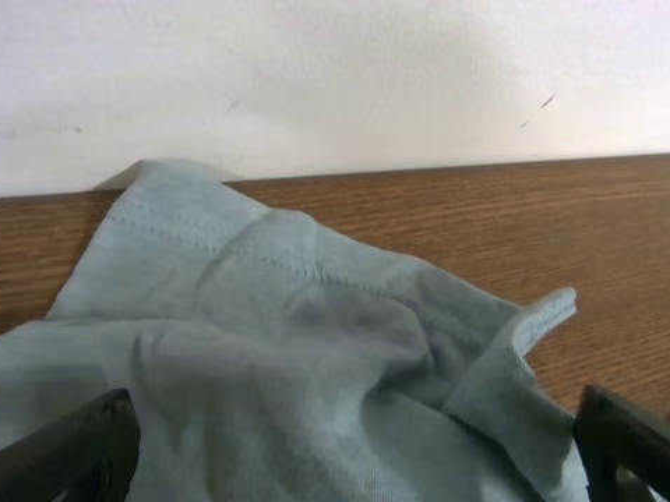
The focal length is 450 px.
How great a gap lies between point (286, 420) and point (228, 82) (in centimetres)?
9.0

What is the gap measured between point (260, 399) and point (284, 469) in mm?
17

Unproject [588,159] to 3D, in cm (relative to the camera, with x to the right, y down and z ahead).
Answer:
(12.6, -4.6, 21.8)

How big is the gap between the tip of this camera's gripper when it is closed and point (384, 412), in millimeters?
30

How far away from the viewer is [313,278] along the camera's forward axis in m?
0.145

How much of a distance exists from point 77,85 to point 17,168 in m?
0.035

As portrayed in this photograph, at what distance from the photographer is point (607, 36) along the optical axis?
5.93 inches

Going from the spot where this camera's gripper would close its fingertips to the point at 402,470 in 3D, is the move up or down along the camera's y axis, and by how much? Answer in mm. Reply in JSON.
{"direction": "down", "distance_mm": 21}

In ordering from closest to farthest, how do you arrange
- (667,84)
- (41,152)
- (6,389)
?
(6,389) → (41,152) → (667,84)

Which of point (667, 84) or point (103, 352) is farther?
point (667, 84)

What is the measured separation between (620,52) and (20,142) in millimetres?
196

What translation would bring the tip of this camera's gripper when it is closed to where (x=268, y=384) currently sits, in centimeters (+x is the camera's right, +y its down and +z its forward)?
(-2.1, 0.0, 2.0)

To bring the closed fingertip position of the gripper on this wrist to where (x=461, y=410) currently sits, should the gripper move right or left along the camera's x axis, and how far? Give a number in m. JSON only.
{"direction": "right", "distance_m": 0.030}

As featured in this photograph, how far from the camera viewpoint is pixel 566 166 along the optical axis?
21.0 cm

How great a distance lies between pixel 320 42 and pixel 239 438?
4.08 inches

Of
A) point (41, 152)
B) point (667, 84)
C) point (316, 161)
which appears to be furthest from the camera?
point (667, 84)

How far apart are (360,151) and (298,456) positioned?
10.6cm

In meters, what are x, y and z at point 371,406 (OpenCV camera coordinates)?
(0.010, 0.042, 0.122)

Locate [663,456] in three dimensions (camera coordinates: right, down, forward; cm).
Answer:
(5.1, 3.2, 6.6)

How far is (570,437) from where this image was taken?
0.101 m

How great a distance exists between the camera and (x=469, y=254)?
0.168 meters

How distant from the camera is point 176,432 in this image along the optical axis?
11.1 centimetres

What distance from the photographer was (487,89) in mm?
157

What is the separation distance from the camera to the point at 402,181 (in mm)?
179

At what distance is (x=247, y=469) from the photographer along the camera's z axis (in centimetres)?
10.8

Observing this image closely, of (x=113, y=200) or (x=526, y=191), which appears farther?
(x=526, y=191)

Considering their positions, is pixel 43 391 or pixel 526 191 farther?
pixel 526 191
